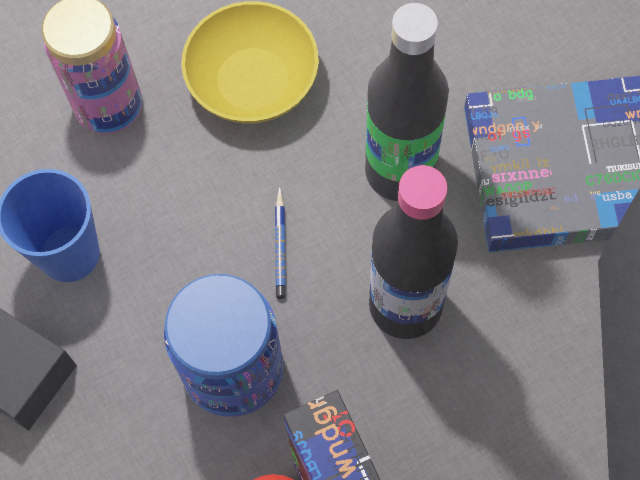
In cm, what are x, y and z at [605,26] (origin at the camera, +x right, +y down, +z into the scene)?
(25.4, -19.0, 104.2)

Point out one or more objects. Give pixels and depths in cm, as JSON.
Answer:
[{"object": "bottle", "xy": [412, 257], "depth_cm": 79.3}, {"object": "jar", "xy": [224, 344], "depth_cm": 81.7}]

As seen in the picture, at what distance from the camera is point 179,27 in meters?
1.052

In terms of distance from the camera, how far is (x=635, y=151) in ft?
3.170

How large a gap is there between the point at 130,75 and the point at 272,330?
26.6 cm

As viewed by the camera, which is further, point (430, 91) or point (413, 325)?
point (413, 325)

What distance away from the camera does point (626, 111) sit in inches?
38.58

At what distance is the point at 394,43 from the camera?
79.3 centimetres

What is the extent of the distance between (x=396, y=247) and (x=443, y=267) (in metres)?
0.040

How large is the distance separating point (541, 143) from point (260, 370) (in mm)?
315

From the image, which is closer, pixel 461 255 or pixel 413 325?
pixel 413 325

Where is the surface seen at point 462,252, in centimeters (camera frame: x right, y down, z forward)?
(11.7, 1.0, 96.7)

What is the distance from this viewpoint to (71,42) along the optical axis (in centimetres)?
89.7

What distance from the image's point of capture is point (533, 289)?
3.129 feet

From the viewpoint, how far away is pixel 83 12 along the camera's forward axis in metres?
0.907

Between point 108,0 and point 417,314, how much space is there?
0.422 m

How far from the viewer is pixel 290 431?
2.446 feet

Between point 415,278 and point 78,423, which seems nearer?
point 415,278
